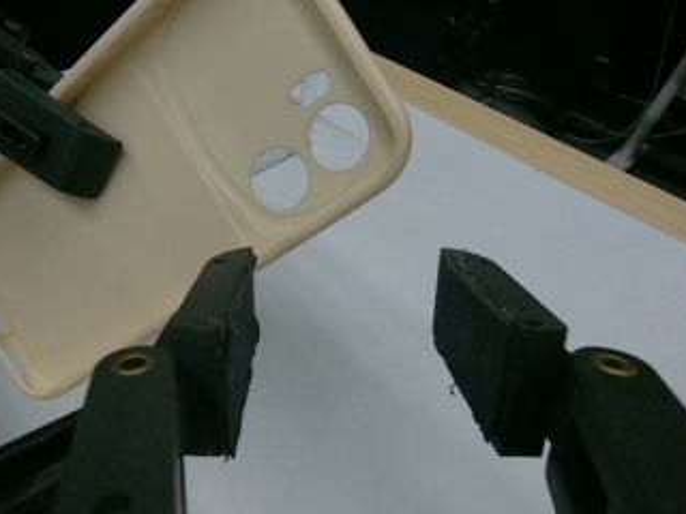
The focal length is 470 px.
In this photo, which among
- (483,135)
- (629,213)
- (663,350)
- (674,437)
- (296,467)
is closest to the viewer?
(674,437)

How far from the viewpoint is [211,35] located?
0.430 ft

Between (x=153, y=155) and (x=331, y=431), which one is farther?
(x=331, y=431)

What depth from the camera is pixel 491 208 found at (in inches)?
14.65

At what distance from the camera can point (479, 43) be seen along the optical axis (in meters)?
1.910

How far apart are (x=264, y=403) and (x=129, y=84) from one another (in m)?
0.169

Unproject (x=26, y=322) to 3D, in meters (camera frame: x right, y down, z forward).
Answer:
(-0.117, 0.024, 0.163)

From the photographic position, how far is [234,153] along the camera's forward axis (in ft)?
0.450

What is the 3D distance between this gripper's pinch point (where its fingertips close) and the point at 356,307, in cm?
18.2

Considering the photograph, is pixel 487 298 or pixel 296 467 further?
pixel 296 467

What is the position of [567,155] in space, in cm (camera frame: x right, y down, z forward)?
(21.8, -10.0, 47.3)

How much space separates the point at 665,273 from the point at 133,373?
37.7 cm

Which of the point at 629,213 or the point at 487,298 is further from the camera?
the point at 629,213

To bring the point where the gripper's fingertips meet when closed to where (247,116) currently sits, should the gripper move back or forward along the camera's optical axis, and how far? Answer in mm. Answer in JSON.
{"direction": "forward", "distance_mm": 22}

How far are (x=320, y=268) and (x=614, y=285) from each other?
199 millimetres

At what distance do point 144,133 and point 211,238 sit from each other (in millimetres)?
39

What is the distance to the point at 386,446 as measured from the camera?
0.236m

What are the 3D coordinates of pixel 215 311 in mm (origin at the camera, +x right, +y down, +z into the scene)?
(-20, 9, 73)

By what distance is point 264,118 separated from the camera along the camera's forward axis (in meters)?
0.134

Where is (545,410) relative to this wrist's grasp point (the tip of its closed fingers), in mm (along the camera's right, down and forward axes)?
(30, 16, -41)

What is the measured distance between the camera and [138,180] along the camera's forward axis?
0.143 metres

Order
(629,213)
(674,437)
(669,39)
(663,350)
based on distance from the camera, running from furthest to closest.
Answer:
(669,39) → (629,213) → (663,350) → (674,437)

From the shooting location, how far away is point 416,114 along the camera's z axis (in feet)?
1.502

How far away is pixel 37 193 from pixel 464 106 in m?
0.458

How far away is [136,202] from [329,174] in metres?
0.064

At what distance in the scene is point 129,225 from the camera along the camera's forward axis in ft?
0.481

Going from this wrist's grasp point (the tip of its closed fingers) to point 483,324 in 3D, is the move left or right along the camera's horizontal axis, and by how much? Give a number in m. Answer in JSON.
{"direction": "right", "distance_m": 0.022}
